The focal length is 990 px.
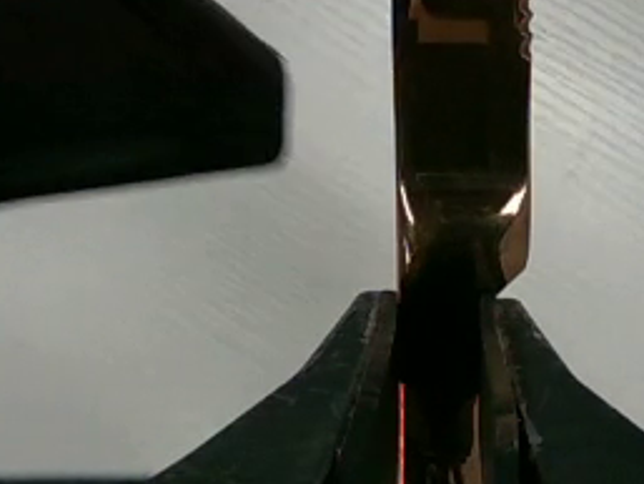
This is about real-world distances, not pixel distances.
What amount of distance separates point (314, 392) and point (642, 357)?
21.4cm

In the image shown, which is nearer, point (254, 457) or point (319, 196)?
point (254, 457)

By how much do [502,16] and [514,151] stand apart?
0.02 m

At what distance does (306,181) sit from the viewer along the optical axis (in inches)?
13.18

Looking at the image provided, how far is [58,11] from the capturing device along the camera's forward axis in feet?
0.30

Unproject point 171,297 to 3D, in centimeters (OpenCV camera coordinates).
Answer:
(-5.0, 1.8, 34.4)

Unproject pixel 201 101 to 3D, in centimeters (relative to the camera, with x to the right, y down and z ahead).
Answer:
(-1.2, -1.4, 10.2)

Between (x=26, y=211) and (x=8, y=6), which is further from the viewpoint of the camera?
(x=26, y=211)

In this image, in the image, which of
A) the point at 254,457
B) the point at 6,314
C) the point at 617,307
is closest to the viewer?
the point at 254,457

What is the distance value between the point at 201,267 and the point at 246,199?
0.090 ft

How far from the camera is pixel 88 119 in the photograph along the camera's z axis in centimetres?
9.9

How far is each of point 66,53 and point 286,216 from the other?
0.789 ft

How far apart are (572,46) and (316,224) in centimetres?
10.3

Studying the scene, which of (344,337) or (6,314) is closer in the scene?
(344,337)

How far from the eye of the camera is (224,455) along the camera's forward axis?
0.290 ft

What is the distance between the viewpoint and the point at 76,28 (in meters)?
0.09

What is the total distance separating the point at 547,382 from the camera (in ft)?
0.34

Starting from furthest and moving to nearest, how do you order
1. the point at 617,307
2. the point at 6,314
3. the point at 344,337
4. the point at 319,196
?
the point at 6,314
the point at 319,196
the point at 617,307
the point at 344,337

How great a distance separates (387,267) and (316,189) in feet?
0.12

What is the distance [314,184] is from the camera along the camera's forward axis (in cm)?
33.4

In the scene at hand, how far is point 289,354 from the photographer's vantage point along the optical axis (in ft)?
1.08

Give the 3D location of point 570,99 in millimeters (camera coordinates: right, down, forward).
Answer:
(80, -46, 311)

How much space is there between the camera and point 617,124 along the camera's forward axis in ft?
1.00
